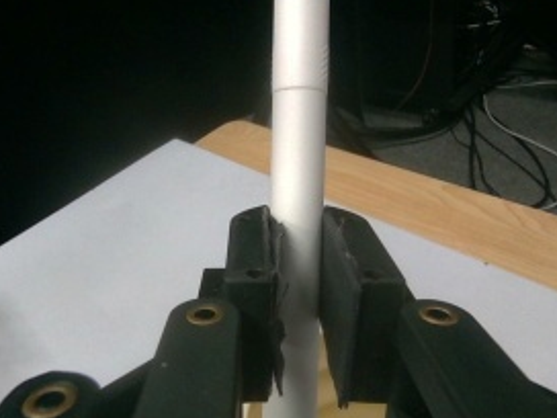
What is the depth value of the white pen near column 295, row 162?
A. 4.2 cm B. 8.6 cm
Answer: B. 8.6 cm
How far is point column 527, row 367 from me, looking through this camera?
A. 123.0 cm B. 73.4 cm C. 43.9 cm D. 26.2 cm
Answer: D. 26.2 cm
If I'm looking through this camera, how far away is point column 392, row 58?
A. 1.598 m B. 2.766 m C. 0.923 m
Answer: A. 1.598 m
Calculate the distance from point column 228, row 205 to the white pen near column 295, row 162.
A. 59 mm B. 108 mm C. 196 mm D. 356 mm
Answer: D. 356 mm
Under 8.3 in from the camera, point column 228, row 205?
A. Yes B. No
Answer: B. No
